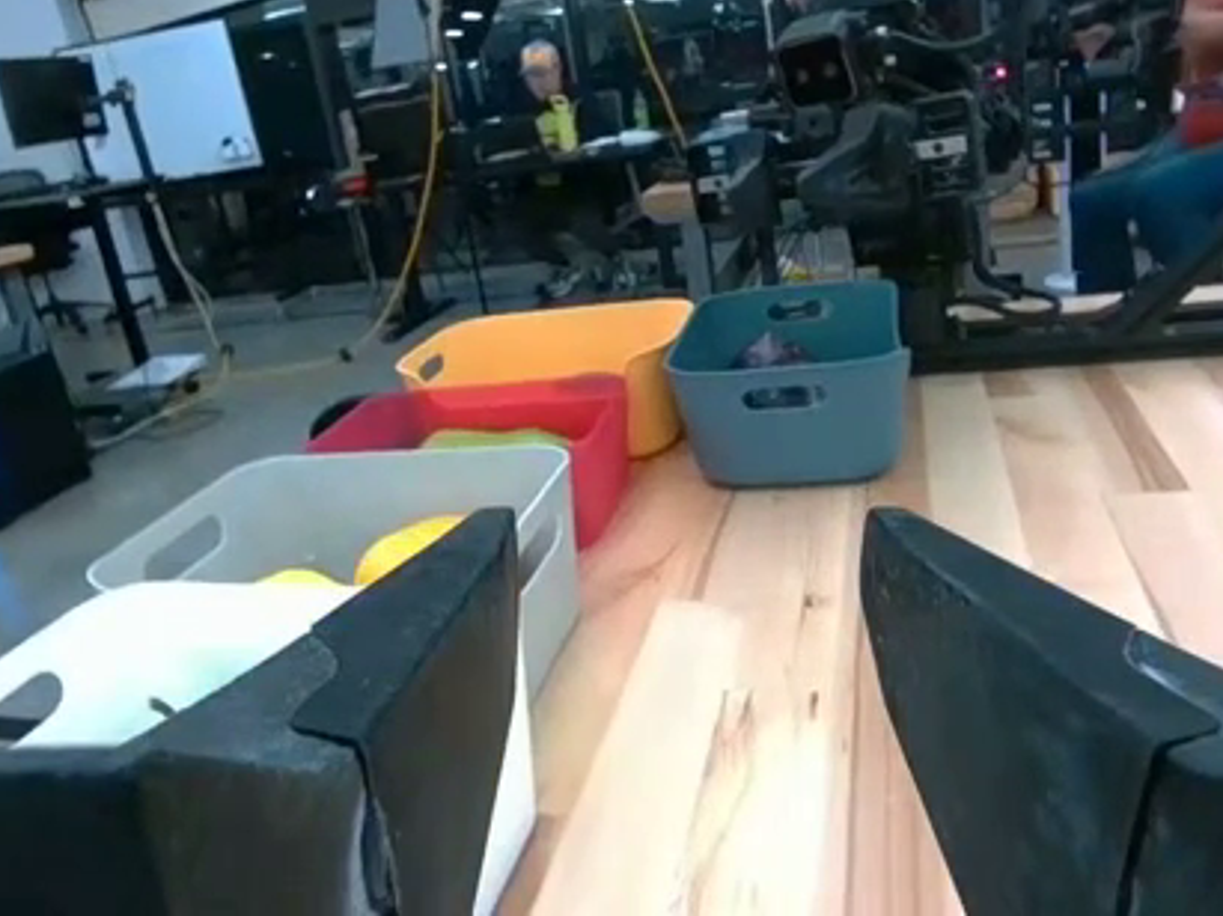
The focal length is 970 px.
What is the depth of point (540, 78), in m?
3.616
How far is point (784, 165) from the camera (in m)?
0.589
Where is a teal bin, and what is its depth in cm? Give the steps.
Pixel: (787, 423)
Edge pixels: (675, 394), (907, 377)
Span in pixels = √((907 − 675)² + (394 − 377)²) = 233 px
True span ≈ 13.2 cm
Distance from the camera = focal length × true span ÷ span in pixels = 970 × 13.2 ÷ 233 = 55.0 cm
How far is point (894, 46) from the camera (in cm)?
60.3
